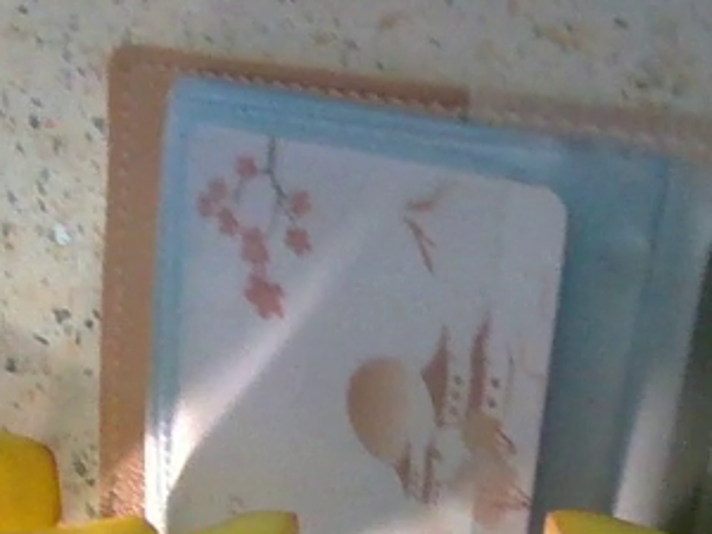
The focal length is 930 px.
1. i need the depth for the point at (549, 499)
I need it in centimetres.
9.8 cm.
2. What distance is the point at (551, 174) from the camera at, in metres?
0.095 m.
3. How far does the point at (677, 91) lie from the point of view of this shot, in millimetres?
97 mm.
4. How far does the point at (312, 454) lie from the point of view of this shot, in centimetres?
11.7 cm.
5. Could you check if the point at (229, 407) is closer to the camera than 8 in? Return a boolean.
True
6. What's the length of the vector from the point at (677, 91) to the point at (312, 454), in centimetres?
6.1 cm.
